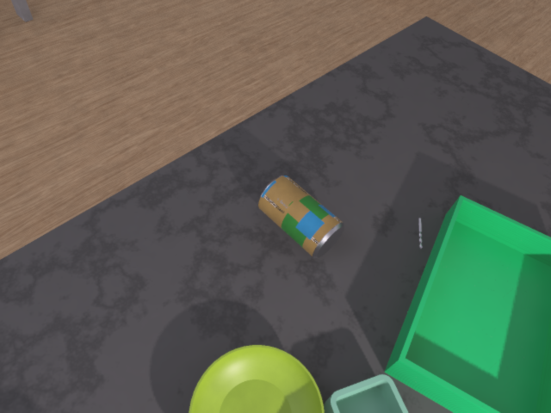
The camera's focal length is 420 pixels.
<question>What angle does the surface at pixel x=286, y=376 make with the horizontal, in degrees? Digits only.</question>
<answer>37</answer>
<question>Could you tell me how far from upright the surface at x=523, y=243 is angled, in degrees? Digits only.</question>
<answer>0</answer>
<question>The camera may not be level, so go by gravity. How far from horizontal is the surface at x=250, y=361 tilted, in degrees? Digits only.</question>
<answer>41</answer>
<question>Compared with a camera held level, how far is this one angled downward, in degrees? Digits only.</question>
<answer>53</answer>
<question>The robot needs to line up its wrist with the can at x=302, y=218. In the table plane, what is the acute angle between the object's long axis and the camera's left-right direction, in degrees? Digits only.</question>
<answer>45</answer>
